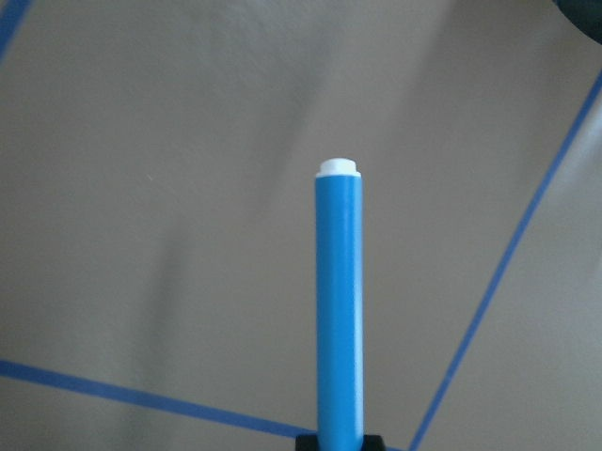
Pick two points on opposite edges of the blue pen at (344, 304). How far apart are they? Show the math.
Physical span: about 1.4 cm
Edges: (317, 304), (361, 304)
Span in the image = 361 - 317 = 44 px
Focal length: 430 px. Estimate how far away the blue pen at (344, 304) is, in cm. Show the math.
Depth = focal length * physical span / span in the image = 430 * 1.4 / 44 = 13.7 cm
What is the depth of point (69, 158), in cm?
24.7
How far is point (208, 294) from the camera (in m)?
0.29
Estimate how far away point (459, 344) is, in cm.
38.6
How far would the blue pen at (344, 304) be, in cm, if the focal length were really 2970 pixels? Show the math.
Depth = focal length * physical span / span in the image = 2970 * 1.4 / 44 = 94.5 cm
